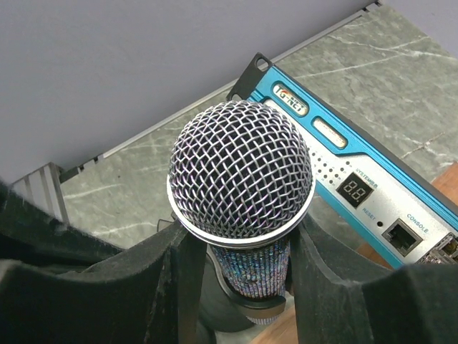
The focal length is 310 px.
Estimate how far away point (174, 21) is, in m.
0.47
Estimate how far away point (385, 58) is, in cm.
55.1
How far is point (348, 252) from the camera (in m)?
0.09
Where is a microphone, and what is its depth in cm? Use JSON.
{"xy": [240, 182], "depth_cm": 9.7}
